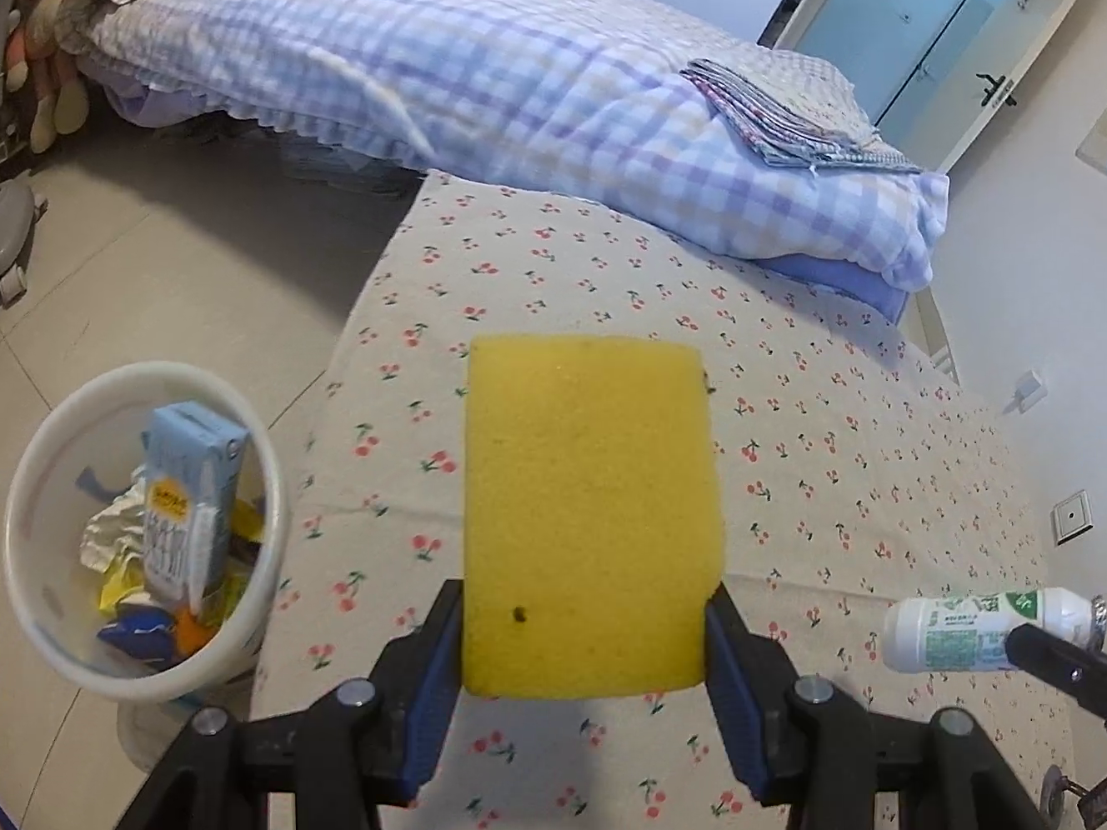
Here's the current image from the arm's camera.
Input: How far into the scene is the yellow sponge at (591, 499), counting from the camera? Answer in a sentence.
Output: The camera sees the yellow sponge at (591, 499) at a depth of 4.3 in.
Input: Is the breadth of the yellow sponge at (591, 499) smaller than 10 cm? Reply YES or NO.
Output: YES
